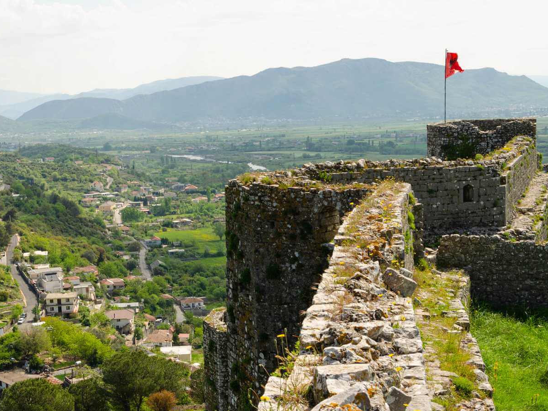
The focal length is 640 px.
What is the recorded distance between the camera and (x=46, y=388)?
4619 cm

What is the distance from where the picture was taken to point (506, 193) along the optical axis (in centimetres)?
1394

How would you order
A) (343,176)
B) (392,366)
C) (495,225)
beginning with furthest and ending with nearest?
(495,225), (343,176), (392,366)

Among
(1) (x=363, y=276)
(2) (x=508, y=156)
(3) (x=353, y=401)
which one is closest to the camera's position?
(3) (x=353, y=401)

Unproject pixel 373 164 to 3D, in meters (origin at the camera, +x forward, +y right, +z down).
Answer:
(12.27, 1.89, -0.79)

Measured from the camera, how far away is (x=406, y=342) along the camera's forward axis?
4.83 meters

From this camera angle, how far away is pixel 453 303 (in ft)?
28.8

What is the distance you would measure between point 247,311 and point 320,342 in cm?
450

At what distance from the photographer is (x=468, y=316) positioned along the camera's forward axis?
27.4 ft

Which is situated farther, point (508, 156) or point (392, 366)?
point (508, 156)

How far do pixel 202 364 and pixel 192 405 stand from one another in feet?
75.1

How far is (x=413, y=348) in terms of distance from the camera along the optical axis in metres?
4.75

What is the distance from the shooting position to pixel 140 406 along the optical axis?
46.4 meters

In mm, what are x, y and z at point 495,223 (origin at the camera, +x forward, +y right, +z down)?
(13786, 4706, 393)

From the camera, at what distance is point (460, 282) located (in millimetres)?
10399

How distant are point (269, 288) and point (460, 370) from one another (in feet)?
9.50

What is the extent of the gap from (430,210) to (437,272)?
2279 millimetres

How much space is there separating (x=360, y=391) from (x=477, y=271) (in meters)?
8.93

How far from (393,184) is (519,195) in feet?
25.8

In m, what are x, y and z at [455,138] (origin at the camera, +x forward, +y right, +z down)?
(20.15, 5.65, -2.10)

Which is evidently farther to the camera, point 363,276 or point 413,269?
point 413,269

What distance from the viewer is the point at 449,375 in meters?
6.41

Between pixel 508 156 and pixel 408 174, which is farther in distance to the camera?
pixel 508 156
